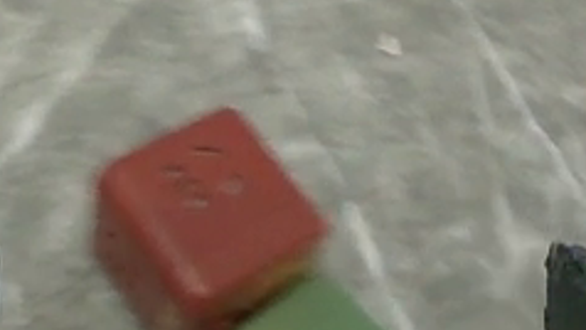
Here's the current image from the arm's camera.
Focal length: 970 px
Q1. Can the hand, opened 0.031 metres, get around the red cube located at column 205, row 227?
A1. no

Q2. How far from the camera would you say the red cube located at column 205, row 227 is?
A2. Roughly 0.293 metres.

